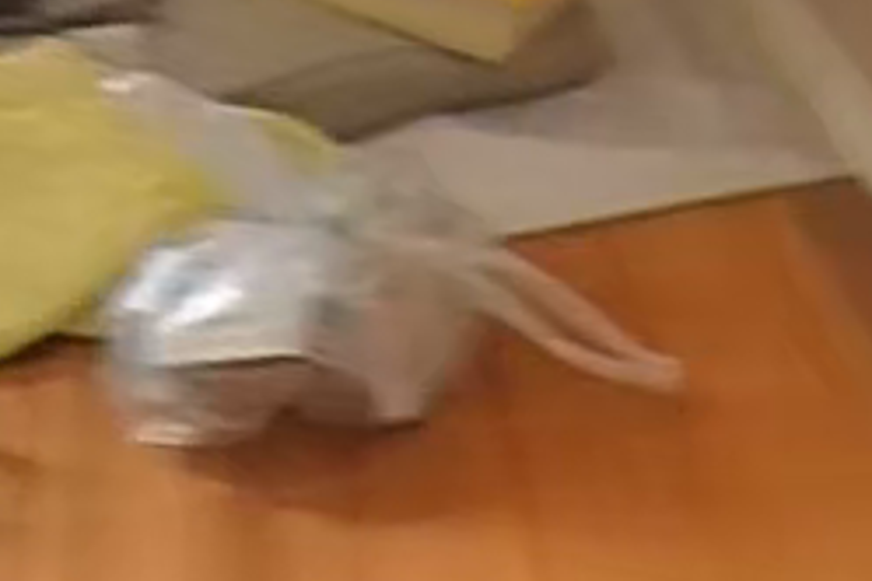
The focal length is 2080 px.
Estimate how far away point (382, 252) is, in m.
1.05
